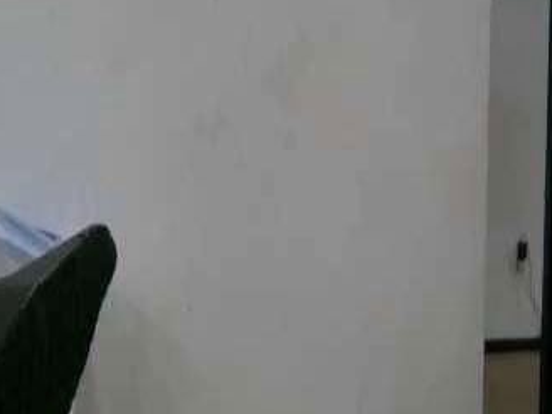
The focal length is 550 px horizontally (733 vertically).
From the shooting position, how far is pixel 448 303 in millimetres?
490

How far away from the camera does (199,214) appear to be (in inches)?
17.66

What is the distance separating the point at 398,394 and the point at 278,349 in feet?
0.373

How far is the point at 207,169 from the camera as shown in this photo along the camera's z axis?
45.0cm

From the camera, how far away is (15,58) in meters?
0.423

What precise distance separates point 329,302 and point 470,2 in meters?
0.239

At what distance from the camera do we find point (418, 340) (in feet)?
1.589

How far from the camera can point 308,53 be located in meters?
0.466

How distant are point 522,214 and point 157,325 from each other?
2.075 m

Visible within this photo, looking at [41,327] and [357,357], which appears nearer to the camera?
[41,327]

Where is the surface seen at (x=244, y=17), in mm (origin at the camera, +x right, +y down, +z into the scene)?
(-25, -116, 455)

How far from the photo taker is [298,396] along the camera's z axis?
0.464 meters

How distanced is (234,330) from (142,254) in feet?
0.291

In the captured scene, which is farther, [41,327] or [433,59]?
[433,59]

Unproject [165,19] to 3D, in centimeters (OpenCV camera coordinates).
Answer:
(-8.8, -11.2, 44.4)

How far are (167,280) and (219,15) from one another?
0.546ft

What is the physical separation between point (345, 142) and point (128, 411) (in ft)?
0.806

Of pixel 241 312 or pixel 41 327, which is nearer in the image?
pixel 41 327

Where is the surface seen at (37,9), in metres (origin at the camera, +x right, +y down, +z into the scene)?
(-0.183, -0.114, 0.426)

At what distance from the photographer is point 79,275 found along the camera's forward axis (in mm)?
104

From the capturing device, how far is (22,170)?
0.424m
